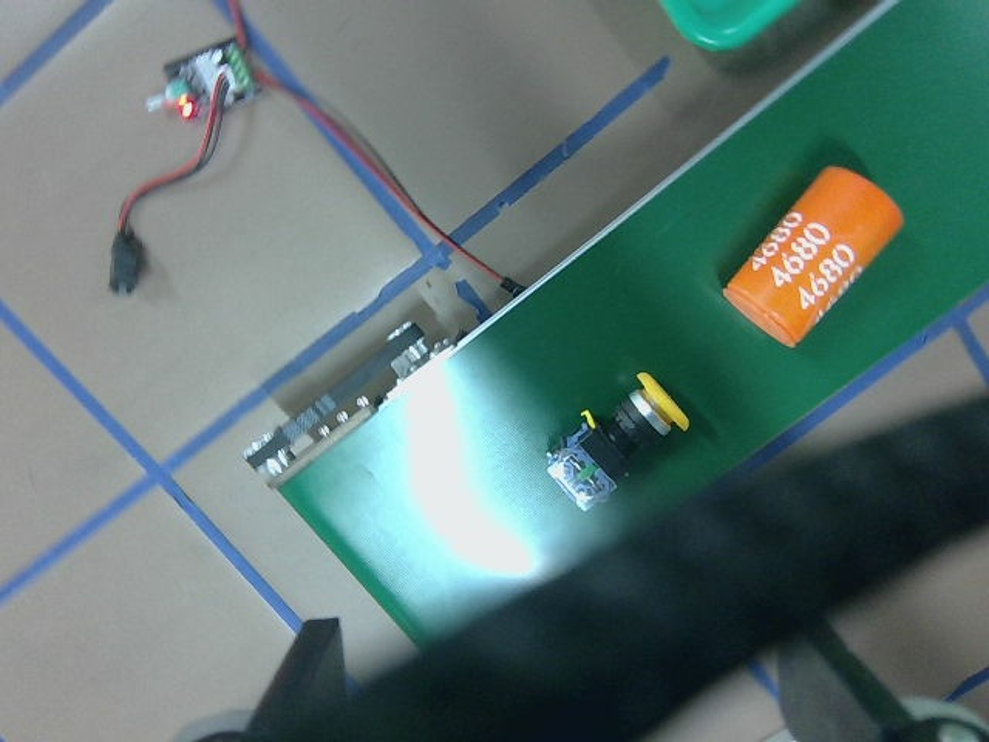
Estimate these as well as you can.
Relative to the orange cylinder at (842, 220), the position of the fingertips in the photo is lower.
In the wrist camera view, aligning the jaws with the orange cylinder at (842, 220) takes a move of 153 millimeters right and 110 millimeters up.
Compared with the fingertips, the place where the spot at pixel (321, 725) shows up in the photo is lower.
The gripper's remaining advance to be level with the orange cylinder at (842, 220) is 202 millimeters.
